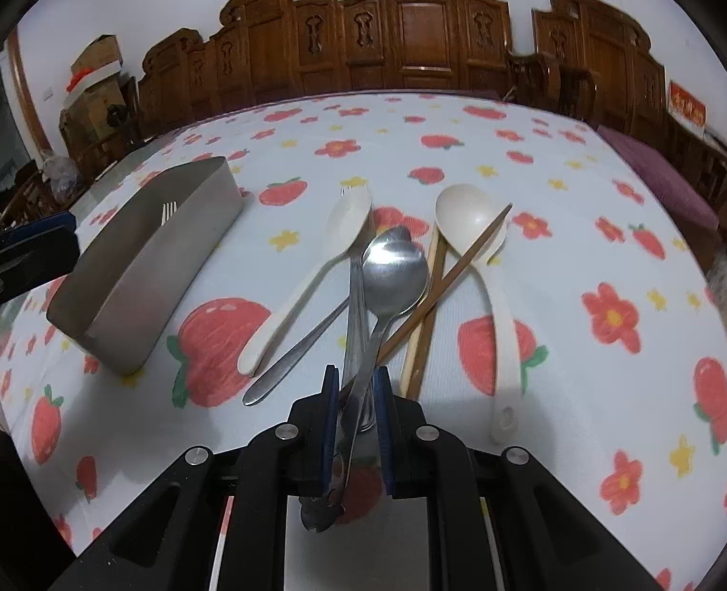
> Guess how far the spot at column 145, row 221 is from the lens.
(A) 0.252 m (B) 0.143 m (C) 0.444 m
(A)
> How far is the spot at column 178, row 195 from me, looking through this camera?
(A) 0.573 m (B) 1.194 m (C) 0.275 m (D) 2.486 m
(C)
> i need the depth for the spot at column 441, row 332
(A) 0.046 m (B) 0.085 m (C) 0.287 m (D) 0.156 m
(D)
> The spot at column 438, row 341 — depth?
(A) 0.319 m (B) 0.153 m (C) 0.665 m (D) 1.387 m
(B)
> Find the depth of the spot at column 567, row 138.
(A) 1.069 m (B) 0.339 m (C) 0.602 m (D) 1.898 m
(B)
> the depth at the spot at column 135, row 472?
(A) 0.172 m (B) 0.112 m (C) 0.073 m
(B)
